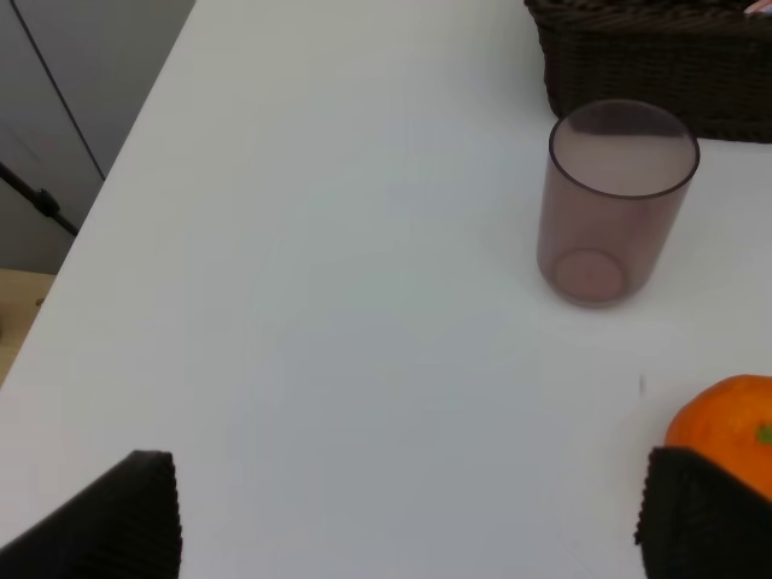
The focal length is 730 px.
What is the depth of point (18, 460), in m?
0.372
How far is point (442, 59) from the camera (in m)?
0.541
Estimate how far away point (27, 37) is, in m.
0.780
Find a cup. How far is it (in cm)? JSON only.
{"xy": [615, 198], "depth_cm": 33.7}
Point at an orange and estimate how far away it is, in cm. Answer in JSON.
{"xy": [725, 415], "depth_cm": 32.2}
